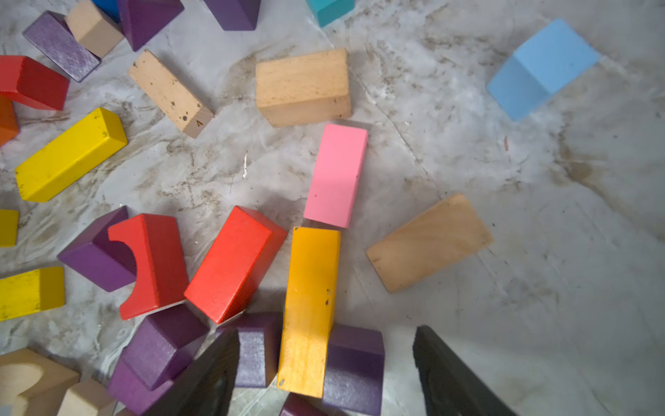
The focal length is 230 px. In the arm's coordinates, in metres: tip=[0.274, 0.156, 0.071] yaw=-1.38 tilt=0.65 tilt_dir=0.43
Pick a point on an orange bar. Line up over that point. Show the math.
Orange bar: at (311, 306)
Going straight down, the gripper lands at: (345, 306)
Gap right in the picture ~ -0.019 m
Gap up in the picture ~ 0.003 m
Picture right, in the arm's axes = (cos(yaw), sin(yaw)) = (cos(-1.38), sin(-1.38)) = (0.190, -0.982)
Picture up, in the arm's axes = (-sin(yaw), cos(yaw)) = (0.982, 0.190)
Move = gap right * picture right + gap up * picture up = -0.019 * (0.190, -0.982) + 0.003 * (0.982, 0.190) = (-0.001, 0.019) m
Goal = tip + move = (0.274, 0.156) + (-0.001, 0.019) = (0.273, 0.175) m
Length of the move = sqrt((-0.001)**2 + 0.019**2) = 0.019 m
Lined up before moving (within 0.02 m)? 0.019 < 0.02, so yes
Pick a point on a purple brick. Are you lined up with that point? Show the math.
Purple brick: at (354, 360)
Going straight down, the gripper lands at: (345, 306)
Gap right in the picture ~ 0.008 m
Gap up in the picture ~ -0.018 m
Picture right, in the arm's axes = (cos(yaw), sin(yaw)) = (cos(-1.38), sin(-1.38)) = (0.190, -0.982)
Picture up, in the arm's axes = (-sin(yaw), cos(yaw)) = (0.982, 0.190)
Move = gap right * picture right + gap up * picture up = 0.008 * (0.190, -0.982) + (-0.018) * (0.982, 0.190) = (-0.016, -0.011) m
Goal = tip + move = (0.274, 0.156) + (-0.016, -0.011) = (0.258, 0.145) m
Length of the move = sqrt((-0.016)**2 + (-0.011)**2) = 0.019 m
Lined up (within 0.02 m)? 0.019 < 0.02, so yes
